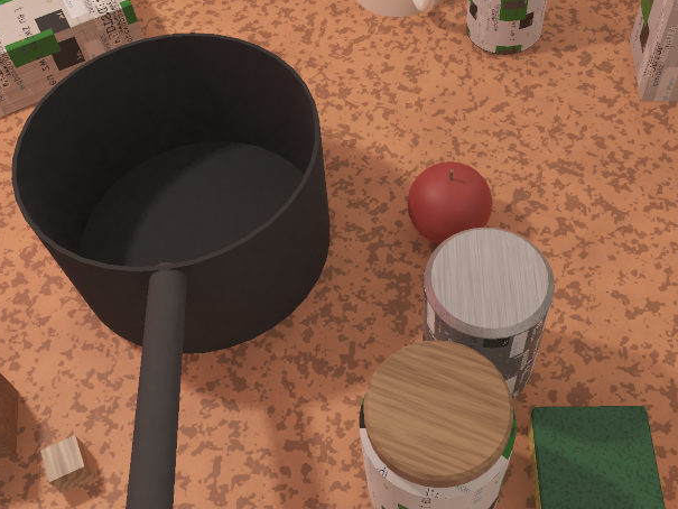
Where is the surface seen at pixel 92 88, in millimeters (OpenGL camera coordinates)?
(-177, 119, -592)

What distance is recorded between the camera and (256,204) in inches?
25.18

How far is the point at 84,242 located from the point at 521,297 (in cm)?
34.5

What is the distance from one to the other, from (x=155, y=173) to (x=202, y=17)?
18.8 cm

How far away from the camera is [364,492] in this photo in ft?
1.692

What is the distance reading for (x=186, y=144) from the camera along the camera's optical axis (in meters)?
0.677

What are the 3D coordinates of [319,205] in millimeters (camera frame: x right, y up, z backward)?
(-13, 33, -553)

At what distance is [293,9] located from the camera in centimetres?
76.5

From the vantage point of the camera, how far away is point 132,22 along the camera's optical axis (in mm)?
707

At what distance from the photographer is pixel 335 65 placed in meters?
0.721

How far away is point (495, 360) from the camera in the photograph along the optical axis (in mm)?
473

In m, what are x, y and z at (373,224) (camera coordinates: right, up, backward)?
(0.026, 0.023, -0.626)

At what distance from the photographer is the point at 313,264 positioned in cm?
57.9

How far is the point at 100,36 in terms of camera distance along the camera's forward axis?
702mm

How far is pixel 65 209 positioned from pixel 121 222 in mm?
47

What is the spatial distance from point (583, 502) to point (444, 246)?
6.67 inches
